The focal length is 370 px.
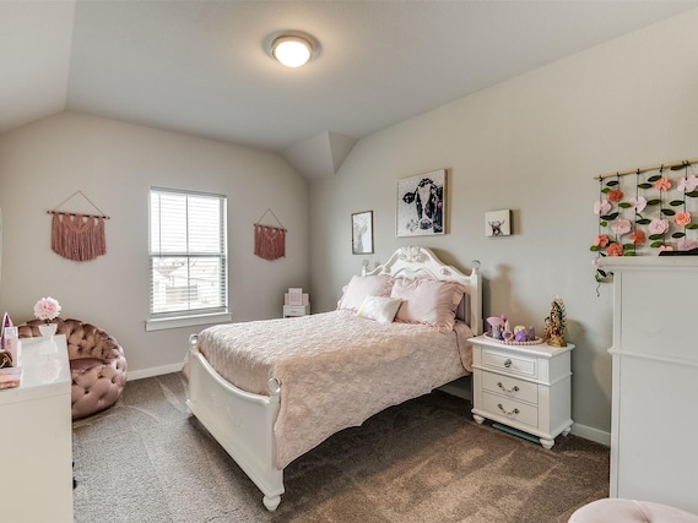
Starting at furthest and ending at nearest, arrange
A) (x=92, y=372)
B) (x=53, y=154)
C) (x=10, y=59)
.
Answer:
(x=53, y=154) > (x=92, y=372) > (x=10, y=59)

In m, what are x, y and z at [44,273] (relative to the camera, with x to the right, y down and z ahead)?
(-2.80, 0.11, 3.25)

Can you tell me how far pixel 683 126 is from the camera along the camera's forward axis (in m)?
2.22

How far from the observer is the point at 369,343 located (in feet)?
7.83

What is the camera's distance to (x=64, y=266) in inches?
131

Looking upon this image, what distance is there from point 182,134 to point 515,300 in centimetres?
376

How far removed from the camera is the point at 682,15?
7.26ft

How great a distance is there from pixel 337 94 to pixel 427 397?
9.19 feet

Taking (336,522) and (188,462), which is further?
(188,462)

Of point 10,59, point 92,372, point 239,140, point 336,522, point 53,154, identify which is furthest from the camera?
point 239,140

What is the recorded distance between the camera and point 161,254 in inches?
154

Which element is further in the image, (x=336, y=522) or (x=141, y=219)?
(x=141, y=219)

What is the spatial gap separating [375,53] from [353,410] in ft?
7.65

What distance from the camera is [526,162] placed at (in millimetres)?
2896

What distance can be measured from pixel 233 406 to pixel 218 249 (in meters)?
2.56

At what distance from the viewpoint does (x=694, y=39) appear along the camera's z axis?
218cm

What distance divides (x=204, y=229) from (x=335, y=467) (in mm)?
3071

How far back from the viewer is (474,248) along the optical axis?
325 centimetres

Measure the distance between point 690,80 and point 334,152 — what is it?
9.84 feet

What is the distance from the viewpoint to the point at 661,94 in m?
2.30

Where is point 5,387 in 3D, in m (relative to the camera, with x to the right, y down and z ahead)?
(-1.14, 0.42, 1.17)

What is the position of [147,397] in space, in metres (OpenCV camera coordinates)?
(-1.81, 1.22, 3.21)
